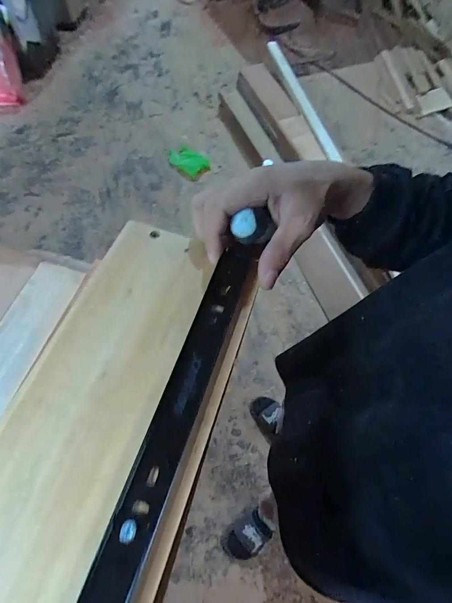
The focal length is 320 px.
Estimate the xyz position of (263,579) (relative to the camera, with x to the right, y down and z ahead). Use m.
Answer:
(0.113, 0.846, 0.968)

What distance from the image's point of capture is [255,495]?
1.054 meters

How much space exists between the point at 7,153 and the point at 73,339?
2096mm

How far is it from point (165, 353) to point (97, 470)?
0.075 metres

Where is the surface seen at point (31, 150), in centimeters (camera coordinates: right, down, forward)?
(-108.8, -84.5, 178.6)

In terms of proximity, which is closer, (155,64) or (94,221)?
(94,221)

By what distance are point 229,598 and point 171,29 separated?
10.328 feet

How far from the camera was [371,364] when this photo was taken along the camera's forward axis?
11.90 inches

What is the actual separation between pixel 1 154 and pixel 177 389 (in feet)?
7.168

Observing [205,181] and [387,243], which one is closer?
[387,243]

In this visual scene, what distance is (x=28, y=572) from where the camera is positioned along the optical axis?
158 mm

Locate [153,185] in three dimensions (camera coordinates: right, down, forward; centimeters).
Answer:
(-37.4, -60.0, 164.3)

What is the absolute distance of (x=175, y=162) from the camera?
1.671 metres

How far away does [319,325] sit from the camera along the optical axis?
129.6cm

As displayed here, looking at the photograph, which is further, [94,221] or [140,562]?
[94,221]

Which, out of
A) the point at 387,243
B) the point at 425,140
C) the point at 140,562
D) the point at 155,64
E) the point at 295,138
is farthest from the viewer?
the point at 155,64

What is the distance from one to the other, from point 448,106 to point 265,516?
100.22 inches

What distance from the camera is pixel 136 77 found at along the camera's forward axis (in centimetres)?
206.1

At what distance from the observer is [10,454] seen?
183mm

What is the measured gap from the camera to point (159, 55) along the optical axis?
215.6cm

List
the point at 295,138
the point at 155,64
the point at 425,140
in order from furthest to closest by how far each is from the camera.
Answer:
1. the point at 155,64
2. the point at 425,140
3. the point at 295,138

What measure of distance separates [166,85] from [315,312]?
1.810 metres

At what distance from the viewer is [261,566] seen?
0.977 meters
